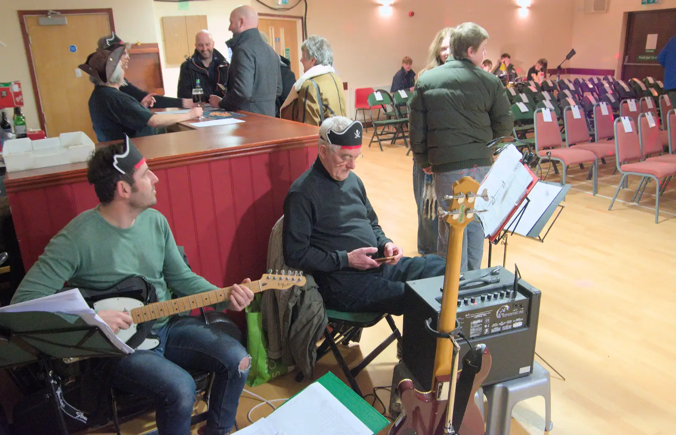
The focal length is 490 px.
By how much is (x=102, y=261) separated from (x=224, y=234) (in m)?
0.72

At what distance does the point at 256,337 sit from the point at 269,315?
0.39 feet

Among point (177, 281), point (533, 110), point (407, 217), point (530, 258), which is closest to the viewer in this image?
point (177, 281)

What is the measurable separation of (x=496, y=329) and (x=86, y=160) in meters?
1.78

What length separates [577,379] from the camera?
235 cm

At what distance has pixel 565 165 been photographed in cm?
495

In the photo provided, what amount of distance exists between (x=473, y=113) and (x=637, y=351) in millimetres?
1534

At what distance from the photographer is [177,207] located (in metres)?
2.24

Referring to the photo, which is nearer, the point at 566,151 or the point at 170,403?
the point at 170,403

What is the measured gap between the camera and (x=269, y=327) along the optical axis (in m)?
2.31

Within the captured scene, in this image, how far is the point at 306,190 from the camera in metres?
2.13

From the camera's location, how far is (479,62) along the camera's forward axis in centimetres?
275

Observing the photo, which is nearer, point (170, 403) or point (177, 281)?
point (170, 403)

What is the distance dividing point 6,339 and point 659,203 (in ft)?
17.8

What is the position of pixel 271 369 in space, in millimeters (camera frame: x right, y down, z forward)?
(-328, 744, 2385)

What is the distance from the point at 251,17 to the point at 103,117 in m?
1.32

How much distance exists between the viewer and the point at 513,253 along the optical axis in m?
3.79

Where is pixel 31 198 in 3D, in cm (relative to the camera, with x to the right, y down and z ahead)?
(-119, -8, 189)

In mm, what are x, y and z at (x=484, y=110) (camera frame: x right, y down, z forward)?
(841, -612, 2785)

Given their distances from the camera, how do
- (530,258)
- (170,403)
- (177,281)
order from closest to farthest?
(170,403) < (177,281) < (530,258)

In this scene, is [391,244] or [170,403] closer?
[170,403]

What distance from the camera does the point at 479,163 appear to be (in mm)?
2848

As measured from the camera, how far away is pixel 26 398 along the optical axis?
1.74m
